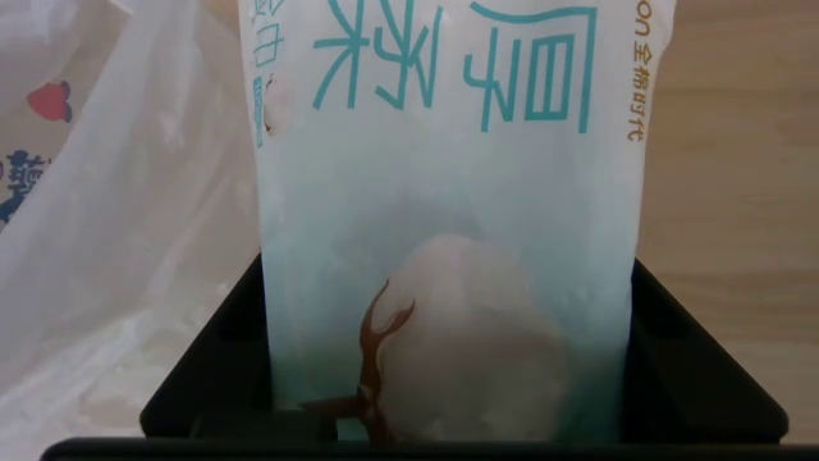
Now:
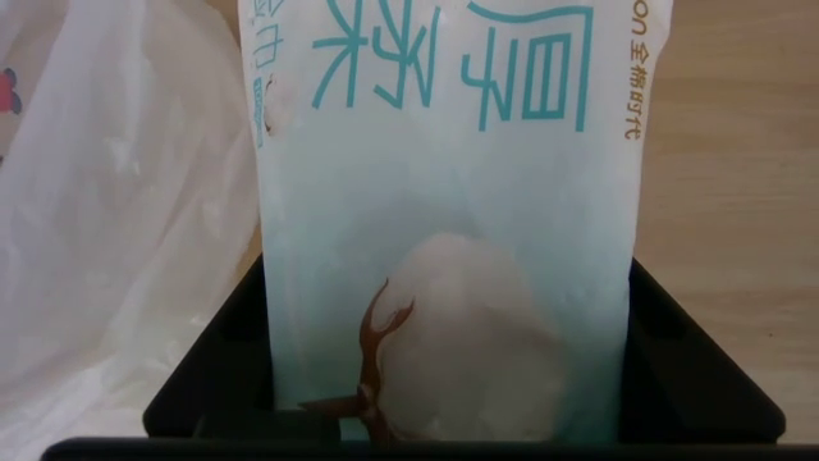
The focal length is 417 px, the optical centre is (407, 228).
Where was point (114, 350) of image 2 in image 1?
[148, 307]
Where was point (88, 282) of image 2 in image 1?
[132, 240]
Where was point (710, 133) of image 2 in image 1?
[713, 140]
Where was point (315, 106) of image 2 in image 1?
moved
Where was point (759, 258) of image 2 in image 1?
[763, 251]
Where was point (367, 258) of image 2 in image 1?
moved
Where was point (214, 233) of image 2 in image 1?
[243, 212]
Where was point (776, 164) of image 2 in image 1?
[777, 166]
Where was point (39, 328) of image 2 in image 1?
[87, 276]
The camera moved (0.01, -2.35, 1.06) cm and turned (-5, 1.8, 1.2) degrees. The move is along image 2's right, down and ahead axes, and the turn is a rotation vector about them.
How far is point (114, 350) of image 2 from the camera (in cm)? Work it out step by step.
In image 1: (148, 307)
Lens distortion: small
Corrected for the turn = (148, 307) rotated by (5, -1.8, -1.2) degrees = (134, 277)
Parallax in y = 277 - 350 = -73 px
Pixels from centre = 277 - 228 = 49 px
Depth = (focal length * move down - pixels from centre * move ahead) / parallax = (417 * (-2.35) - 49 * 1.06) / (-73) = (-979.95 - 51.94) / (-73) = -1031.89 / (-73) = 14.1 cm
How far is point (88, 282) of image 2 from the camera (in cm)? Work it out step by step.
In image 1: (132, 240)
Lens distortion: small
Corrected for the turn = (132, 240) rotated by (5, -1.8, -1.2) degrees = (113, 209)
Parallax in y = 209 - 282 = -73 px
Pixels from centre = 209 - 228 = -19 px
Depth = (focal length * move down - pixels from centre * move ahead) / parallax = (417 * (-2.35) - (-19) * 1.06) / (-73) = (-979.95 - (-20.14)) / (-73) = -959.81 / (-73) = 13.1 cm
